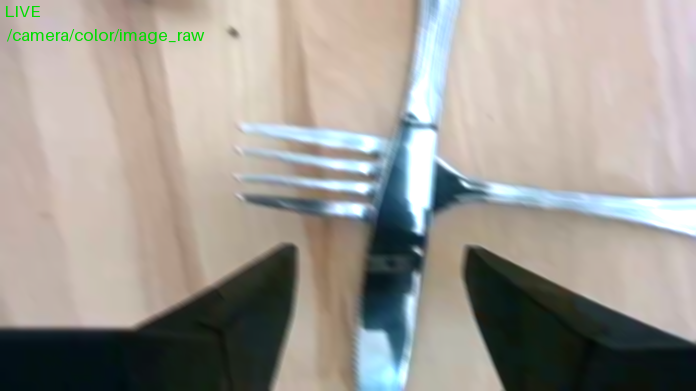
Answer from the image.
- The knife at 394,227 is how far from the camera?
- 11.7 centimetres
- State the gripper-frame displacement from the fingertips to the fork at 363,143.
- left: 0.6 centimetres, up: 3.2 centimetres, forward: 2.1 centimetres
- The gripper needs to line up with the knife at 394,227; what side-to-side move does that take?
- right: 0.4 centimetres
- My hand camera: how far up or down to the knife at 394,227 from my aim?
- up: 0.5 centimetres
